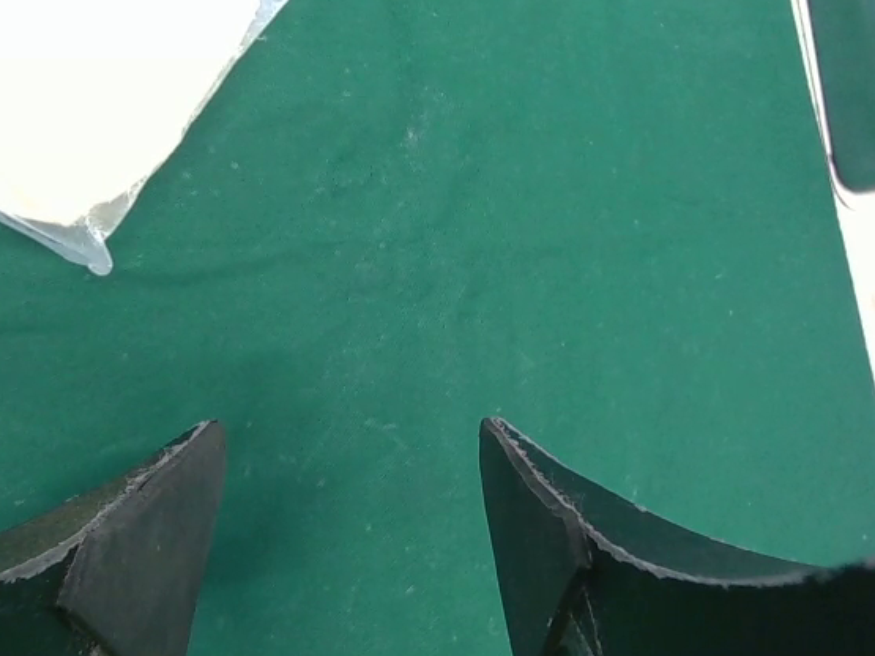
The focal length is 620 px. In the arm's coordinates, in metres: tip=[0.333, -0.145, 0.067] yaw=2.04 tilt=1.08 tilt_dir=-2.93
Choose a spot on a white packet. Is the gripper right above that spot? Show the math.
White packet: at (41, 74)
Spot straight below the gripper: (284, 432)
Error right in the image ≈ -0.077 m
Error up in the image ≈ 0.094 m
Image right, in the arm's axes = (cos(yaw), sin(yaw)) = (cos(2.04), sin(2.04)) = (-0.452, 0.892)
Image up, in the arm's axes = (-sin(yaw), cos(yaw)) = (-0.892, -0.452)
Move = error right × image right + error up × image up = -0.077 × (-0.452, 0.892) + 0.094 × (-0.892, -0.452) = (-0.049, -0.111) m
New position = tip + move = (0.333, -0.145) + (-0.049, -0.111) = (0.284, -0.256) m
Length of the move = √((-0.049)² + (-0.111)²) = 0.121 m
Lined up (within 0.02 m)? 0.121 ≥ 0.02, so no
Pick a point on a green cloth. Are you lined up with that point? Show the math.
Green cloth: at (511, 182)
Spot straight below the gripper: (284, 432)
Error right in the image ≈ 0.094 m
Error up in the image ≈ 0.104 m
Image right, in the arm's axes = (cos(yaw), sin(yaw)) = (cos(2.04), sin(2.04)) = (-0.452, 0.892)
Image up, in the arm's axes = (-sin(yaw), cos(yaw)) = (-0.892, -0.452)
Move = error right × image right + error up × image up = 0.094 × (-0.452, 0.892) + 0.104 × (-0.892, -0.452) = (-0.135, 0.037) m
New position = tip + move = (0.333, -0.145) + (-0.135, 0.037) = (0.198, -0.108) m
Length of the move = √((-0.135)² + 0.037²) = 0.140 m
Lined up (within 0.02 m)? 0.140 ≥ 0.02, so no
